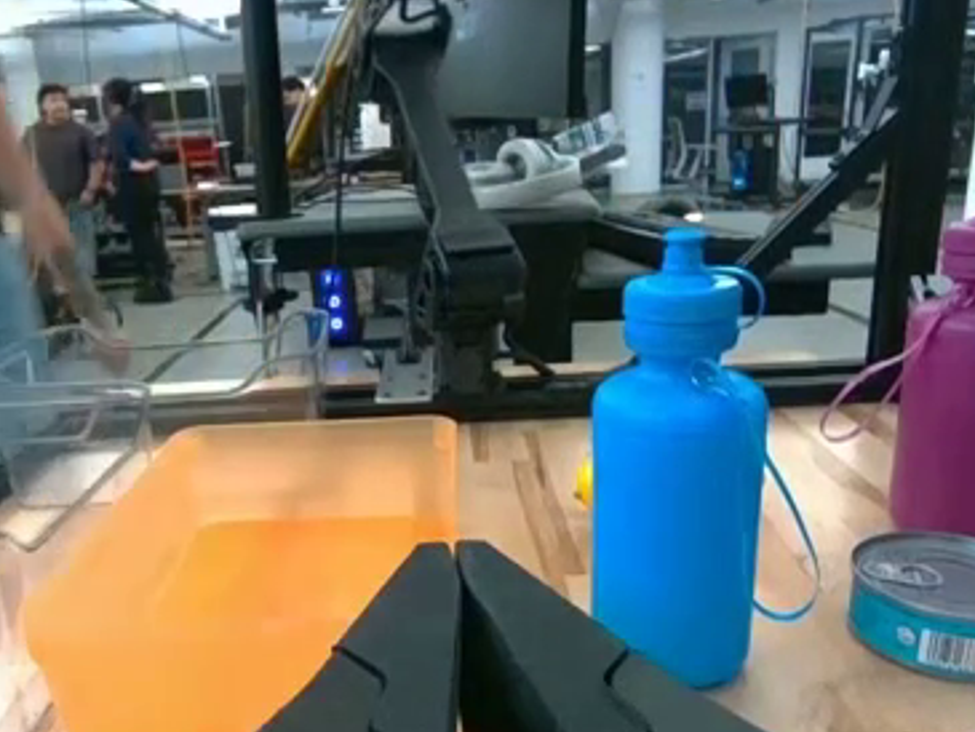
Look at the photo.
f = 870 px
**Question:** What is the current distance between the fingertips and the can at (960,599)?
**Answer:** 377 mm

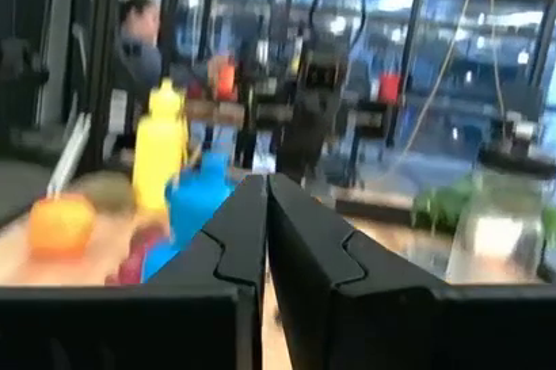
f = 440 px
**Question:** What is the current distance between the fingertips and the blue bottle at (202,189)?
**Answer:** 141 mm

